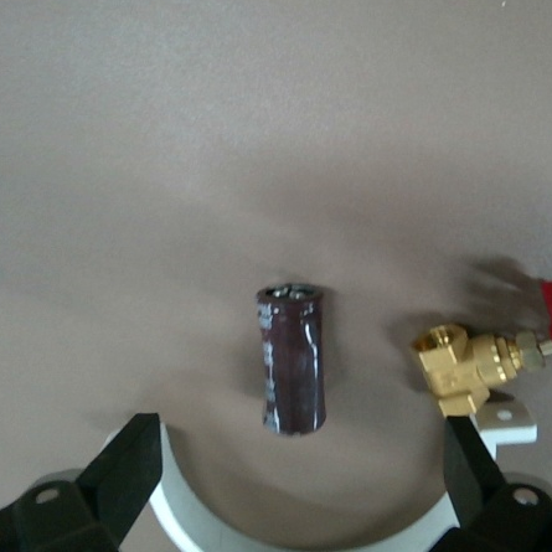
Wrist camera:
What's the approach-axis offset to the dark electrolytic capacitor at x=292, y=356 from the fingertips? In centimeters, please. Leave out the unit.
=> 4.0
